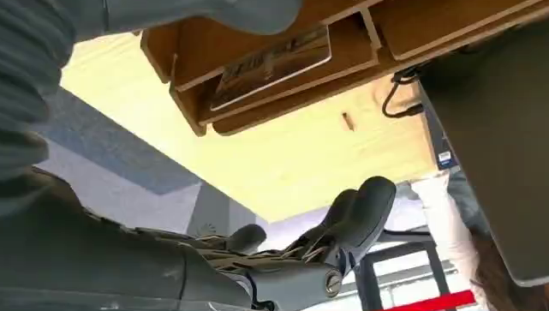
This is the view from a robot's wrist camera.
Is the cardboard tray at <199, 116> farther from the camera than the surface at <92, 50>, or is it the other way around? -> The surface at <92, 50> is further.
